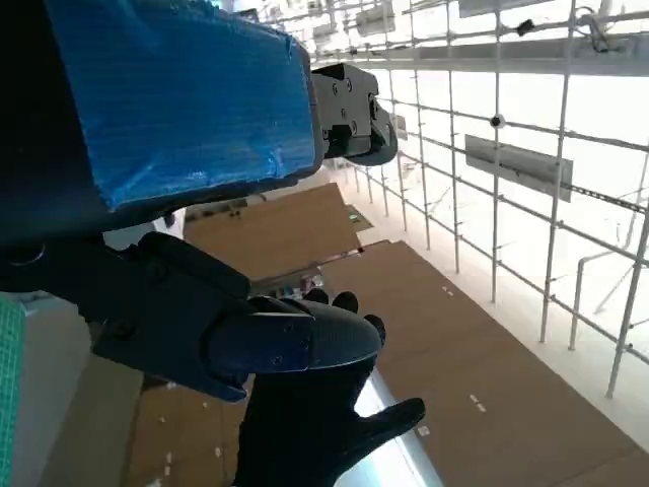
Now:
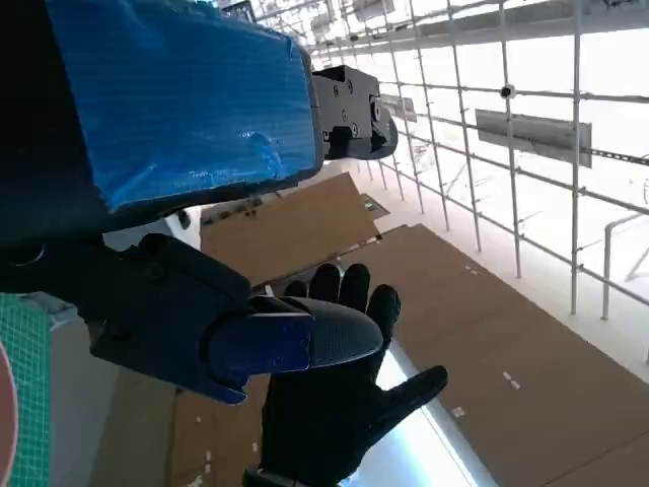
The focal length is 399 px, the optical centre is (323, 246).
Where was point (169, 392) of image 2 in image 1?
[136, 389]
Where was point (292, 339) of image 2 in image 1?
moved
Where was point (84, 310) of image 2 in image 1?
on the gripper
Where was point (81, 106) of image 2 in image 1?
on the gripper
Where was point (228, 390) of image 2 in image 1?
on the gripper
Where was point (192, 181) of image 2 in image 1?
on the gripper
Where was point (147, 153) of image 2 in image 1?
on the gripper
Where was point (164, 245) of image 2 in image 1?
on the gripper
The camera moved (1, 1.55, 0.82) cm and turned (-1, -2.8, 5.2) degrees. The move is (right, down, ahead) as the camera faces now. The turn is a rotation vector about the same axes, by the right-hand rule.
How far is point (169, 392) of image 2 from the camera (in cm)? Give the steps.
In image 1: (136, 389)
Lens distortion: small
With the camera's turn undone = (136, 389) rotated by (1, 2.8, -5.2) degrees = (173, 393)
Disparity in x = 173 - 169 = 4 px, too small to triangulate
Estimated depth ~ 209.3 cm
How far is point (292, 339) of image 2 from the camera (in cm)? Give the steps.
In image 1: it moved, so can't triangulate
Estimated depth ~ 7.8 cm
